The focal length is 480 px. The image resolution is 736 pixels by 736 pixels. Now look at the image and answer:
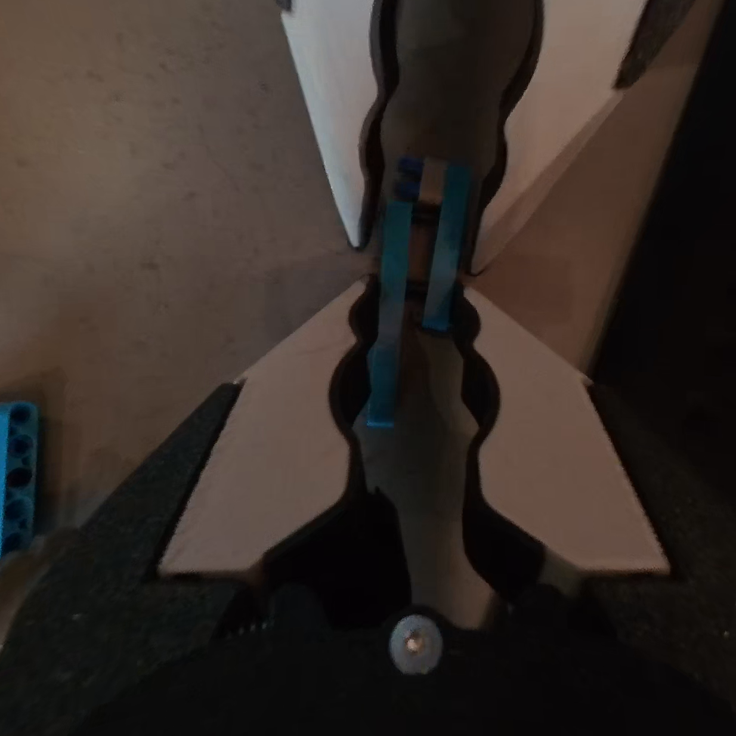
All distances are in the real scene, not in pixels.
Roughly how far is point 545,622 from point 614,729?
0.48 inches

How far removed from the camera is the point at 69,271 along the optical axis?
0.154 m

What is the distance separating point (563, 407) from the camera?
86mm

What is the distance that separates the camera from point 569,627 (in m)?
0.060

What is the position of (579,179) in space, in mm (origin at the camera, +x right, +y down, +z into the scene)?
(74, -66, 154)

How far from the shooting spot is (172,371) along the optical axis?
0.500ft

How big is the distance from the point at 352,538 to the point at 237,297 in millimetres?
99

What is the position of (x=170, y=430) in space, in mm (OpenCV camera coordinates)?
(-57, 17, 151)

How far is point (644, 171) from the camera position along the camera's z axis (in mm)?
155

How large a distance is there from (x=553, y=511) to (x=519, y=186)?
0.082 meters

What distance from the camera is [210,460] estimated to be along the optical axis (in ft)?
0.271

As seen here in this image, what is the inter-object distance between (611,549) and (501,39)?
0.171 metres

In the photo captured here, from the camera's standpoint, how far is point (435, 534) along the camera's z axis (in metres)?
0.148

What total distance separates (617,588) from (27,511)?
0.144 metres

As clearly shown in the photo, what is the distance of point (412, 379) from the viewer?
5.96 inches

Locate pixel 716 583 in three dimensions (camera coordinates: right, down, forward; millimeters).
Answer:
(45, 27, 59)

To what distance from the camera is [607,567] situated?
0.203 feet
